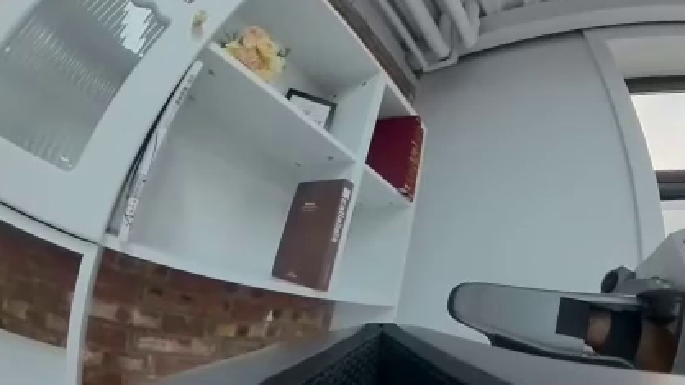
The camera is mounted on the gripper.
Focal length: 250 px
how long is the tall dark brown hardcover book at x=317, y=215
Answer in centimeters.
approx. 23.5 cm
